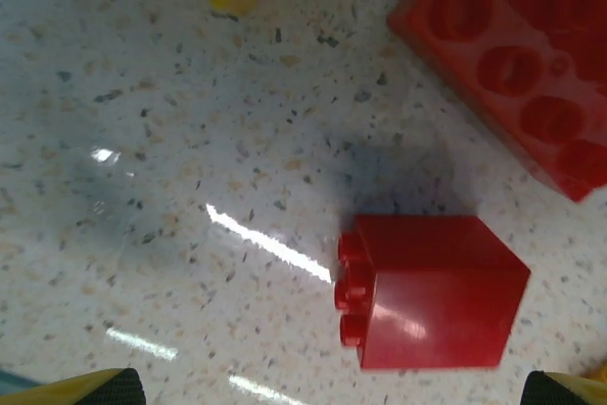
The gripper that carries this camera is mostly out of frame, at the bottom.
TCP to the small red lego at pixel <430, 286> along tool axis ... 0.012 m
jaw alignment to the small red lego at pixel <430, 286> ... Right 0.023 m, then up 0.022 m
